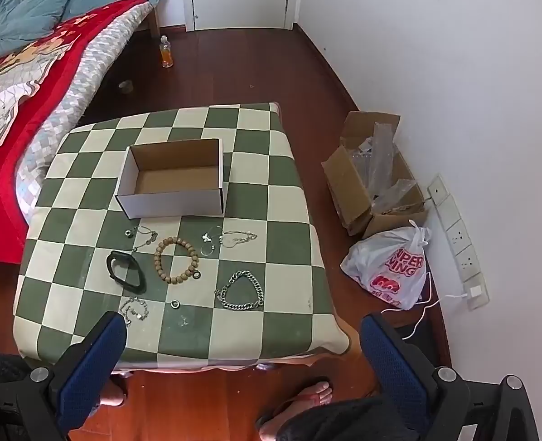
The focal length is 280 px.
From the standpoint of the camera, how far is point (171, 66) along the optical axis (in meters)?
1.60

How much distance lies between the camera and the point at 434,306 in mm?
839

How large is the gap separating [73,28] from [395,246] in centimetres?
197.2

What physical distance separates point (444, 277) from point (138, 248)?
91.8 cm

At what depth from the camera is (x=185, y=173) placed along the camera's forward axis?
20.93 inches

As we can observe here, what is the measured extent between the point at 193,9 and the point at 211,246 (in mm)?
2357

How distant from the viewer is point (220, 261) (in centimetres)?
44.7

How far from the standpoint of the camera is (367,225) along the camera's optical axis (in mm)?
915

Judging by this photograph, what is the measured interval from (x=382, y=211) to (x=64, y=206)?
0.96 metres

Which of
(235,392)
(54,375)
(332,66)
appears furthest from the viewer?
(332,66)

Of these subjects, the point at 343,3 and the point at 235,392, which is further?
the point at 343,3

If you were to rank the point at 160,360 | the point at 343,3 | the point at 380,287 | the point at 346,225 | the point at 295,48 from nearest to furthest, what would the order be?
the point at 160,360, the point at 380,287, the point at 346,225, the point at 343,3, the point at 295,48

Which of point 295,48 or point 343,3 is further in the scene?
point 295,48

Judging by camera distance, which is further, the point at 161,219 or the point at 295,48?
the point at 295,48

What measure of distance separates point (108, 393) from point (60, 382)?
2.573 feet

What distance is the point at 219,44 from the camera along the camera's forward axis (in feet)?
6.05

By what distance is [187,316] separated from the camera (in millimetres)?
391

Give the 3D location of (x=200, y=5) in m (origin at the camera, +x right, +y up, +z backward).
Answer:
(-0.535, 1.840, -1.799)

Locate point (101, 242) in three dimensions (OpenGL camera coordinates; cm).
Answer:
(-30.3, -3.8, -43.6)

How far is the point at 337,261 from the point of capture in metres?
0.97

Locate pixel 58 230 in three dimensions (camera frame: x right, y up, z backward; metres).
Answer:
(-0.417, -0.014, -0.435)

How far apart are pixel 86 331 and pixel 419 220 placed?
3.251 feet

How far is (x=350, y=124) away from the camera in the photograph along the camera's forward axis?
96.3 cm
